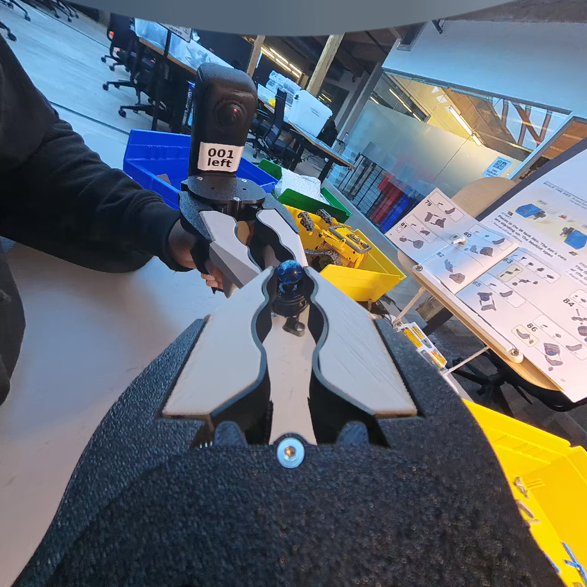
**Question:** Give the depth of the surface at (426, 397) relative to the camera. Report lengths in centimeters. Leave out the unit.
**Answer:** 6.7

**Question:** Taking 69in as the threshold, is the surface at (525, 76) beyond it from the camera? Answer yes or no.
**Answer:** Yes

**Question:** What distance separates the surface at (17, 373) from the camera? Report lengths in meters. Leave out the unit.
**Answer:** 0.207

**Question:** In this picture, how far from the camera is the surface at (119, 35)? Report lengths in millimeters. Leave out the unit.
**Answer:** 2694

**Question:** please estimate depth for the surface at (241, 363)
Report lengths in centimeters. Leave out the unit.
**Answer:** 7.6

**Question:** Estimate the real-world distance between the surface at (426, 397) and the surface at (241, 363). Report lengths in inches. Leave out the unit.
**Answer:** 2.1

